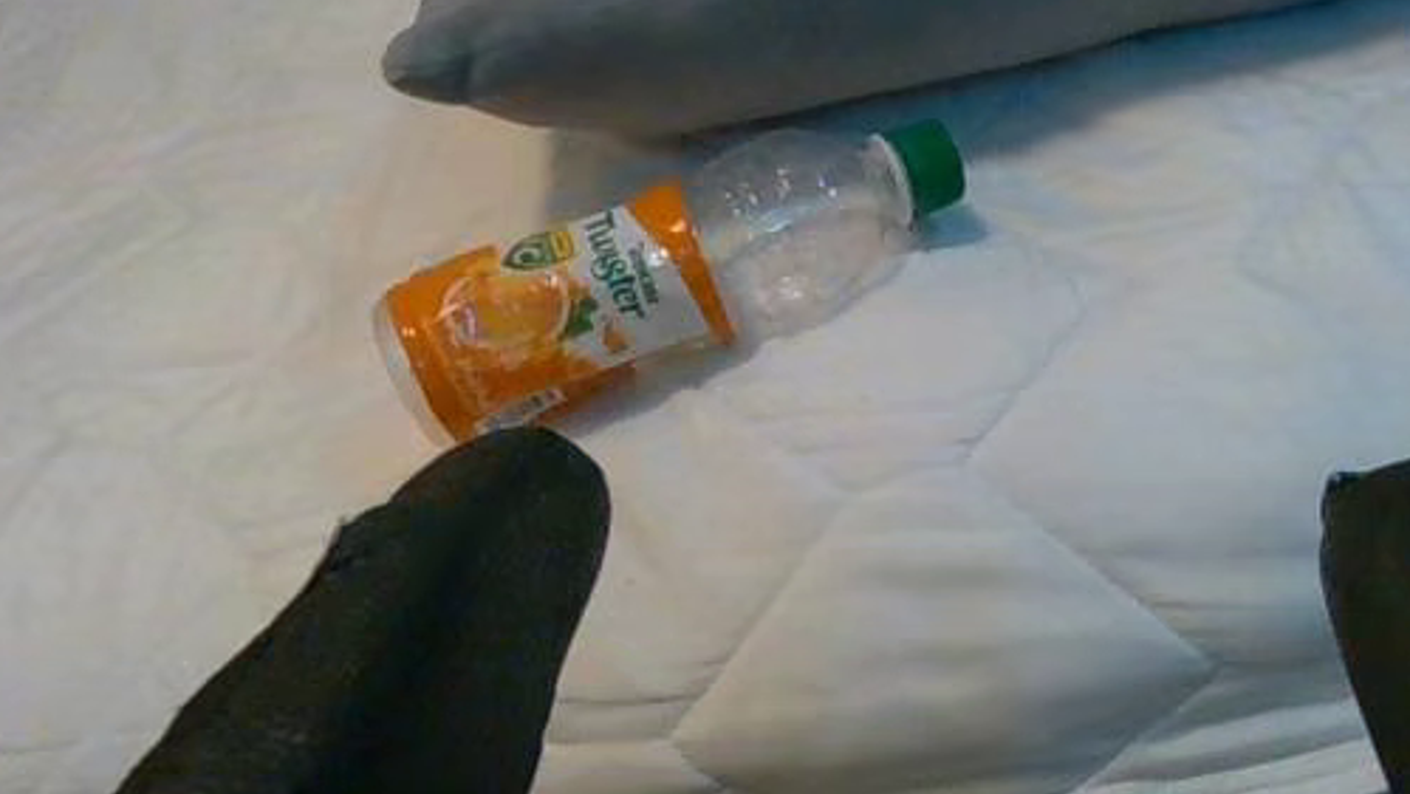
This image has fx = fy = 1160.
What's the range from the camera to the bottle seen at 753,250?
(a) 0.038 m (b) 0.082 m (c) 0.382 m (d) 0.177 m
(c)
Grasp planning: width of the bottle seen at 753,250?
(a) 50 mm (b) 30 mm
(a)
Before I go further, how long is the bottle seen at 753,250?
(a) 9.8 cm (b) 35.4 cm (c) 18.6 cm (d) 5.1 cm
(c)
